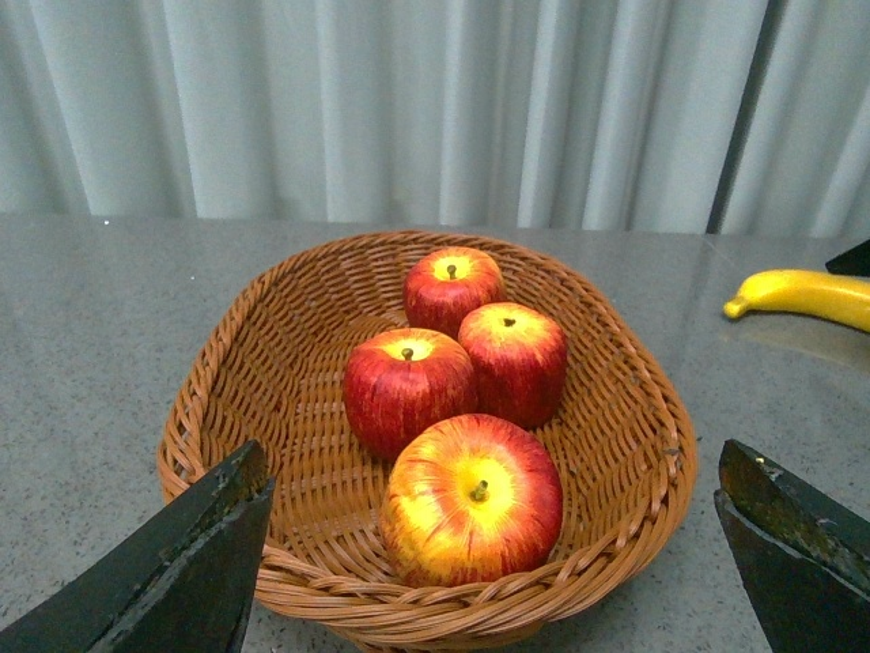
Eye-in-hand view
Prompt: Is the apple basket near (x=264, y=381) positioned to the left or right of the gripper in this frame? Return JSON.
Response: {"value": "left"}

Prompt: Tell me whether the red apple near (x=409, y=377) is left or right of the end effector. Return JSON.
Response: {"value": "left"}

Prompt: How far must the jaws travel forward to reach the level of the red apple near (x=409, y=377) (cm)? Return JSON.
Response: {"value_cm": 14}

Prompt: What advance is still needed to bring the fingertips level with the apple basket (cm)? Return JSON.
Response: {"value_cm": 19}

